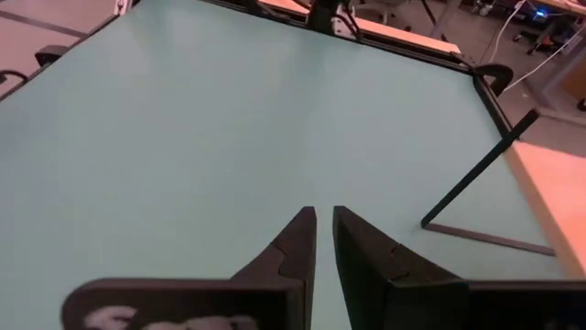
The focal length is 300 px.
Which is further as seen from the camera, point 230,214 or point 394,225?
point 394,225

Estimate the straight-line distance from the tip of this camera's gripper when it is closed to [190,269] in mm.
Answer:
208

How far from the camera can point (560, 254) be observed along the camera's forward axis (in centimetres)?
19.4

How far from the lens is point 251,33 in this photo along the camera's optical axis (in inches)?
22.81

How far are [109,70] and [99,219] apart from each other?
0.822 feet

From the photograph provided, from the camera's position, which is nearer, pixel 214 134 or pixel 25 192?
pixel 25 192

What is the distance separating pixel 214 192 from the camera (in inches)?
13.00

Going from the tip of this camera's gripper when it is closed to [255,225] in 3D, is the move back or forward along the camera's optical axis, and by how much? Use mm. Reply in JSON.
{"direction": "forward", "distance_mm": 205}

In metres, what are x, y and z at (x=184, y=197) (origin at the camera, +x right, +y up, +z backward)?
(-0.118, -0.034, -0.318)

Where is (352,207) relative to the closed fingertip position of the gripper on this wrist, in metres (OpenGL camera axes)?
(0.060, -0.031, -0.248)

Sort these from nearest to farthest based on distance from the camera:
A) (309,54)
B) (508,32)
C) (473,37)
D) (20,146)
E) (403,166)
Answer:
(20,146), (403,166), (309,54), (473,37), (508,32)

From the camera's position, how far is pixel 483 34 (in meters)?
3.387

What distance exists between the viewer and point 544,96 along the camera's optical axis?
2.676 m

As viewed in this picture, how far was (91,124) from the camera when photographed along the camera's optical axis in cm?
35.5

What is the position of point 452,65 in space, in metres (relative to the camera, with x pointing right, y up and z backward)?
(0.360, 0.228, -0.667)

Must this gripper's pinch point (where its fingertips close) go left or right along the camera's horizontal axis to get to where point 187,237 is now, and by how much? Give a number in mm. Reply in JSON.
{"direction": "left", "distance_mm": 116}

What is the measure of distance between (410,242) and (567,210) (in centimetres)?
15.8

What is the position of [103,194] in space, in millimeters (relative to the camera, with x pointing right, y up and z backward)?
(-195, -29, -299)

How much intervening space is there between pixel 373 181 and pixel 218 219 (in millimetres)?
205

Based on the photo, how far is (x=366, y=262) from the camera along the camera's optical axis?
0.226 feet

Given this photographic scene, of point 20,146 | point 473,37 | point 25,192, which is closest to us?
point 25,192

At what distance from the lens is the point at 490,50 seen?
305.9 cm

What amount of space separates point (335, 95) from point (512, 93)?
115.04 inches

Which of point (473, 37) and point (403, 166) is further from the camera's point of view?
point (473, 37)

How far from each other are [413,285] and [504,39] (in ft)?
14.803

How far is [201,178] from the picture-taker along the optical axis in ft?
1.110

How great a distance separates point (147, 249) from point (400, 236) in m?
0.270
